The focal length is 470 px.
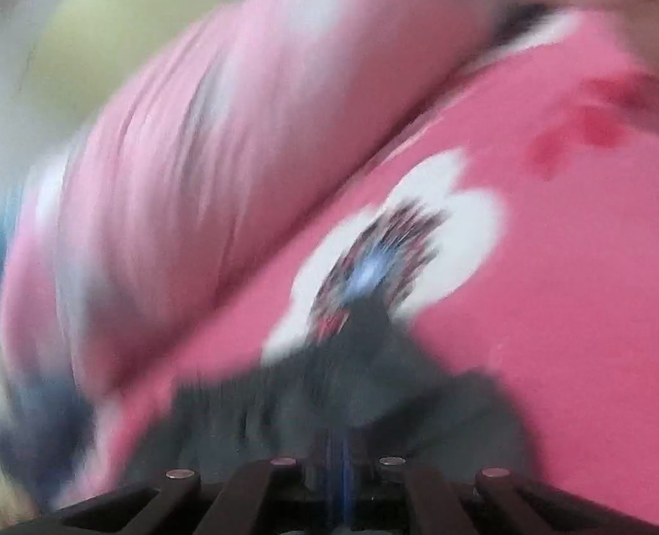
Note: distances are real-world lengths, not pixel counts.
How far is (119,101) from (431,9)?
1.433 feet

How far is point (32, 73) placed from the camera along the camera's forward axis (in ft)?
6.49

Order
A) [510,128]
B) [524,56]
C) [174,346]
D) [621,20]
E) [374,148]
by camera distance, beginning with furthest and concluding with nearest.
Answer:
1. [174,346]
2. [374,148]
3. [524,56]
4. [510,128]
5. [621,20]

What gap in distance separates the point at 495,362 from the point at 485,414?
0.05 meters

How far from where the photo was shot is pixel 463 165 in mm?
372

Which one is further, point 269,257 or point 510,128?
point 269,257

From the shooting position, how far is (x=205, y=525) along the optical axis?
6.8 cm

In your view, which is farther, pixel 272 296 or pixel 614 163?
pixel 272 296

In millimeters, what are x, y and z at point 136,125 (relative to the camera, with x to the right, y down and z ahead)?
(-245, -188, 556)

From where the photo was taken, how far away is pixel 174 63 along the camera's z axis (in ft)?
1.94

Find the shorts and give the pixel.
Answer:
(340, 386)

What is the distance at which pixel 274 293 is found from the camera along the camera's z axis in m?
0.48

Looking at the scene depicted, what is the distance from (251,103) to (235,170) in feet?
0.25

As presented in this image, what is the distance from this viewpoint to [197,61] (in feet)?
1.83

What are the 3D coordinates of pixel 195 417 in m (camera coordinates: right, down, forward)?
(-0.110, 0.120, 0.363)

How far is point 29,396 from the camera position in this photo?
676 mm

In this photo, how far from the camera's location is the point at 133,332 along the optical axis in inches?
24.80

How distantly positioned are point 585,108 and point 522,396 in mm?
235
